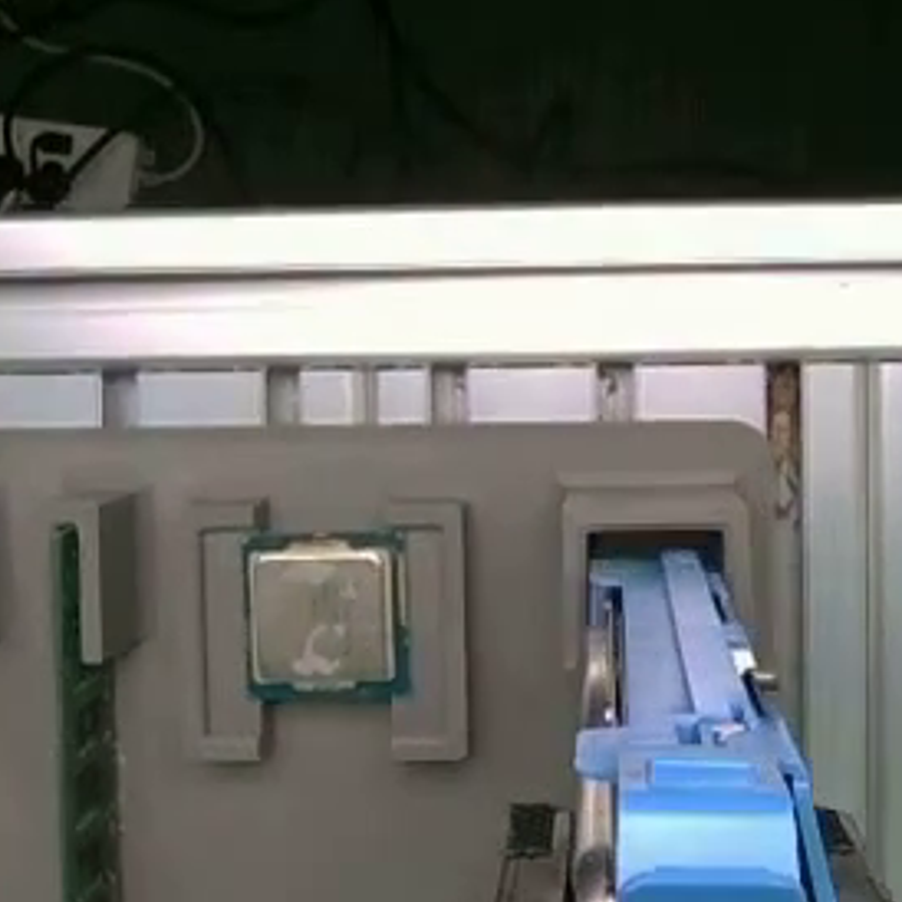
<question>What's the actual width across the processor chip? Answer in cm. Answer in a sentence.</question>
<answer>It's about 3.5 centimeters across.</answer>
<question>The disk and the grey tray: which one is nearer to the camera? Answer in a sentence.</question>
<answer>The nearer one is the disk.</answer>
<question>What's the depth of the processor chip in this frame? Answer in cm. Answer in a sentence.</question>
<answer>That's 29.1 centimeters.</answer>
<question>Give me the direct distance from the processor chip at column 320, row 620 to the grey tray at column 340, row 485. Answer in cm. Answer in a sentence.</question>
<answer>It comes to 3.1 centimeters.</answer>
